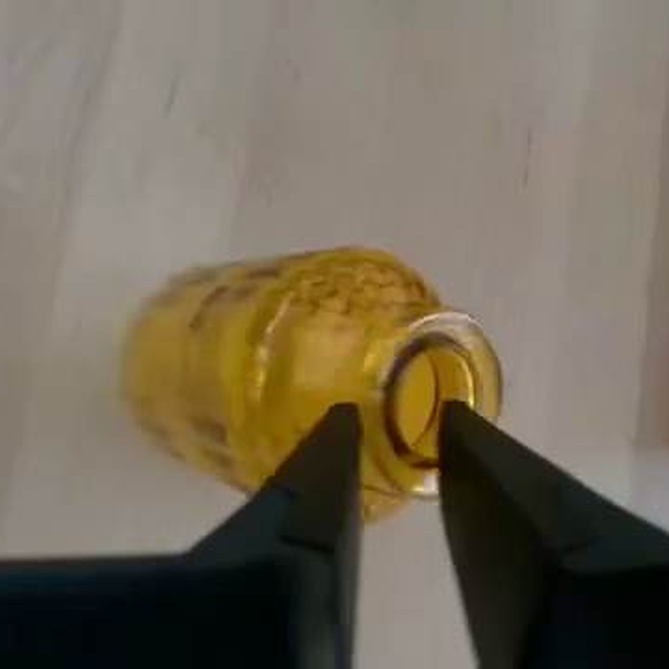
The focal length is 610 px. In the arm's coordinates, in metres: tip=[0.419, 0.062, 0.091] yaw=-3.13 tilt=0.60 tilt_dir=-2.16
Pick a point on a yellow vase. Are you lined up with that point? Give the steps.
Yellow vase: pixel (270, 337)
Going straight down, the gripper lands at: (396, 439)
Gap right in the image ≈ -0.019 m
Gap up in the image ≈ 0.020 m
Image right, in the arm's axes = (cos(yaw), sin(yaw)) = (cos(-3.13), sin(-3.13)) = (-1.000, -0.012)
Image up, in the arm's axes = (-sin(yaw), cos(yaw)) = (0.012, -1.000)
Move = gap right · image right + gap up · image up = -0.019 · (-1.000, -0.012) + 0.020 · (0.012, -1.000) = (0.019, -0.020) m
Goal = tip + move = (0.419, 0.062) + (0.019, -0.020) = (0.438, 0.042) m
Length of the move = √(0.019² + (-0.020)²) = 0.028 m
Lined up (within 0.02 m)? 0.028 ≥ 0.02, so no
